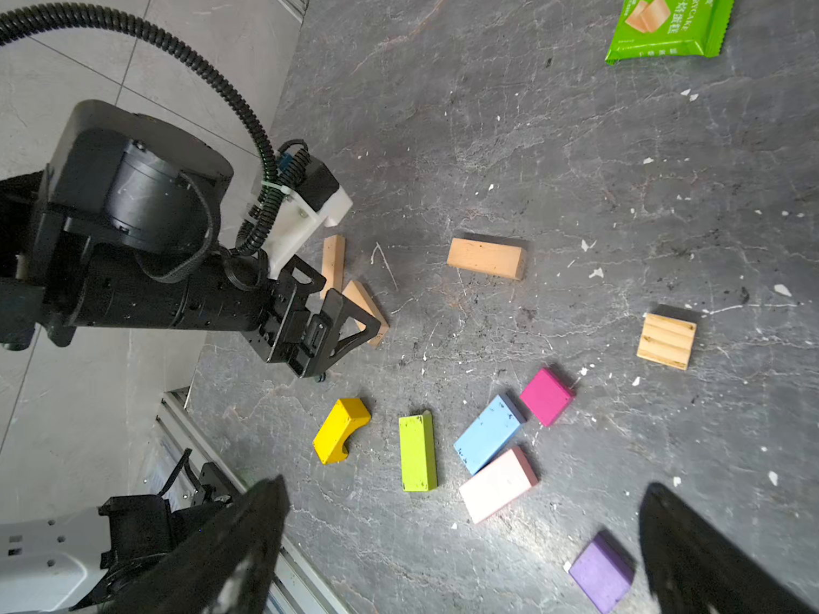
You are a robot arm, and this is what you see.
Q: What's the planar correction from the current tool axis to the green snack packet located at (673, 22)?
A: Aiming the tool tip at the green snack packet located at (673, 22) without moving forward requires 16.5 centimetres right and 13.4 centimetres up.
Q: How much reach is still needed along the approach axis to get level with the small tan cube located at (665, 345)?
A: Counting only the direction the gripper points, the small tan cube located at (665, 345) is ahead of the jaw tips by 13.6 centimetres.
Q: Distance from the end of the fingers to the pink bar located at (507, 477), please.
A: Measured from the fingertips, the pink bar located at (507, 477) is 20.7 centimetres away.
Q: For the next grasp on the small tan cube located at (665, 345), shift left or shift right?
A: With respect to the fingers, the small tan cube located at (665, 345) is located on the right.
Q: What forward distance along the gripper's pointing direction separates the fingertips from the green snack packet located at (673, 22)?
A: To be level with the green snack packet located at (673, 22), the gripper must still advance 26.8 centimetres.
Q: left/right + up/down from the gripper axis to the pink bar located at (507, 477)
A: Aligning the claw with the pink bar located at (507, 477) in the gripper's frame takes 3.7 centimetres right and 15.9 centimetres down.
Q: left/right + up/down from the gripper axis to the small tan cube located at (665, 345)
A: The in-plane displacement from the gripper axis to the small tan cube located at (665, 345) amounts to 13.8 centimetres right and 5.1 centimetres down.
